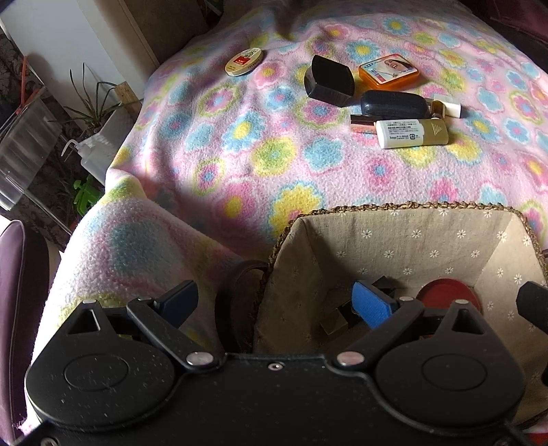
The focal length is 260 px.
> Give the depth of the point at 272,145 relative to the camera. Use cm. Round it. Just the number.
29
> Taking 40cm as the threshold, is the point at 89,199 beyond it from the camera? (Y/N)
Y
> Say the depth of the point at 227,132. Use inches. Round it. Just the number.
13
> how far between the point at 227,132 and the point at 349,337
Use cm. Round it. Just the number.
28
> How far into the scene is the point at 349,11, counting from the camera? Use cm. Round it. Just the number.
45
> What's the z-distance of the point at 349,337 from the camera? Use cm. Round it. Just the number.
21
